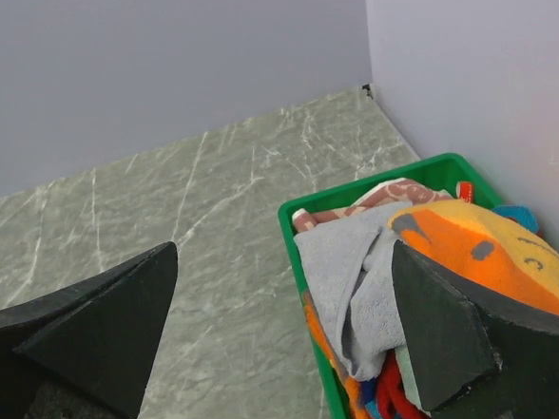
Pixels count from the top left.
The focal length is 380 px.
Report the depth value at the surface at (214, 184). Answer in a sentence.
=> The surface at (214, 184) sits 645 millimeters from the camera.
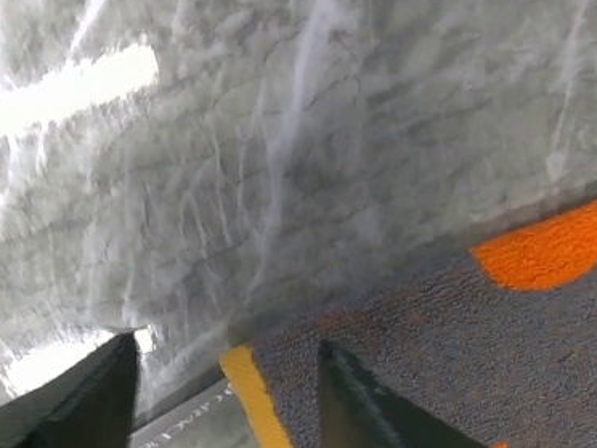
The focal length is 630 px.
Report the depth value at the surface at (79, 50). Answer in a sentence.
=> The surface at (79, 50) sits 155 millimeters from the camera.
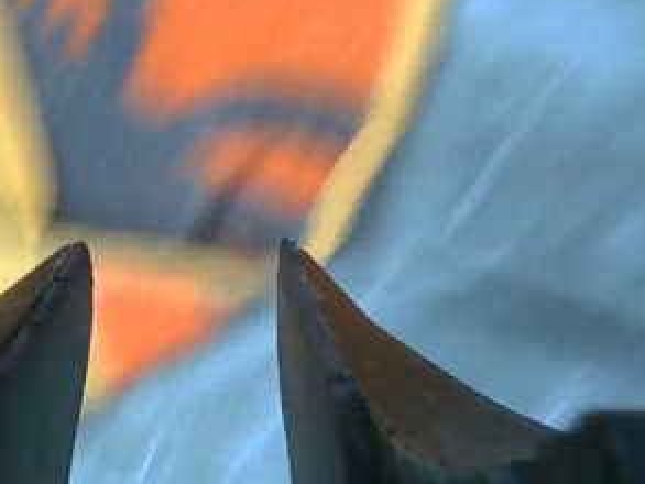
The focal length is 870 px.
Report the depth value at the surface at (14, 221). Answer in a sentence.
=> The surface at (14, 221) sits 242 millimeters from the camera.
